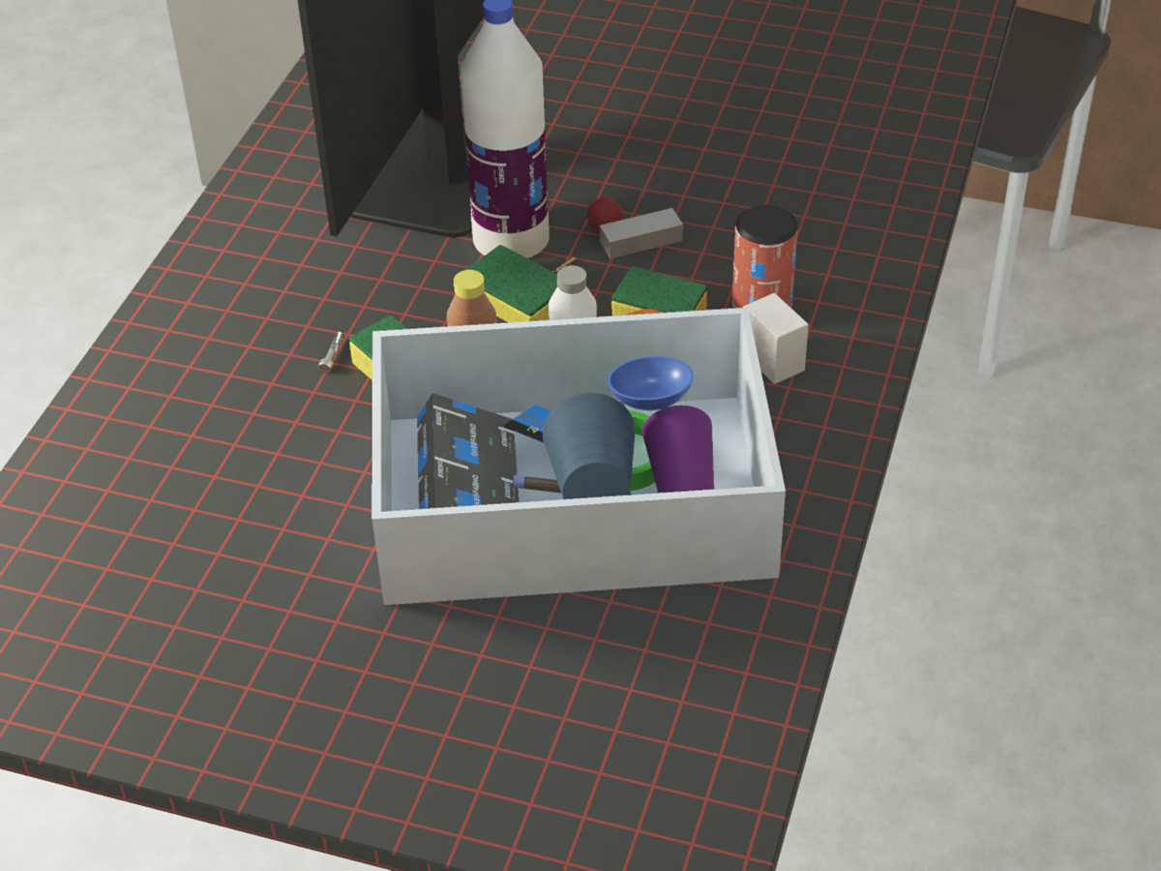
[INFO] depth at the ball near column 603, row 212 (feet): 7
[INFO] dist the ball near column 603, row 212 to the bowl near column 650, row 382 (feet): 1
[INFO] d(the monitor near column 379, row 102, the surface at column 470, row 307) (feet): 1
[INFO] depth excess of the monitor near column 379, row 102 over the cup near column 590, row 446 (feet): 1
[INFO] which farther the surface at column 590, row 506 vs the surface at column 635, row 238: surface at column 635, row 238
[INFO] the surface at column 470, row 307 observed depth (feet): 7
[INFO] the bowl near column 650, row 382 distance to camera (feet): 7
